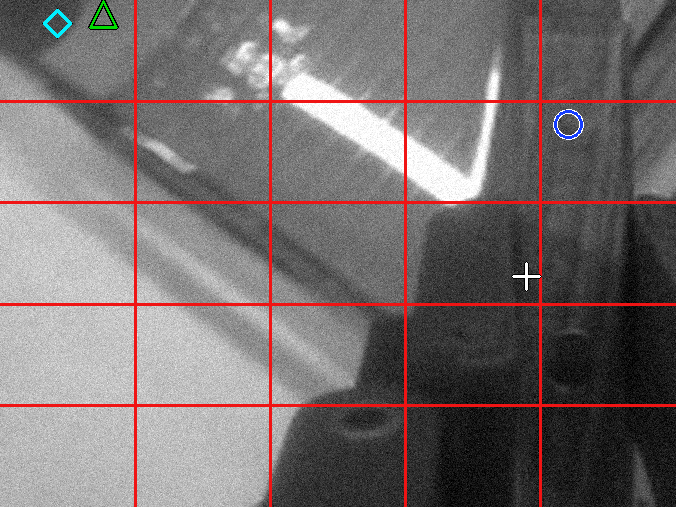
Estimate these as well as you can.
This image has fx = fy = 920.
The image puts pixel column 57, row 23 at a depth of 309 mm.
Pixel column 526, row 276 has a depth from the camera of 84 mm.
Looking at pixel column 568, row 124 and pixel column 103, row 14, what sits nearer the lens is pixel column 568, row 124.
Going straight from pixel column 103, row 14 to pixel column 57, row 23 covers 16 mm.
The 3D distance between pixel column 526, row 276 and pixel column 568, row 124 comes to 15 mm.
